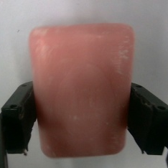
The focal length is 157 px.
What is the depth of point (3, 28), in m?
0.100
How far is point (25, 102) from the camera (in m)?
0.072
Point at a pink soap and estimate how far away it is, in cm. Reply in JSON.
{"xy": [80, 89], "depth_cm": 7.4}
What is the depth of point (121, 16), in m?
0.101
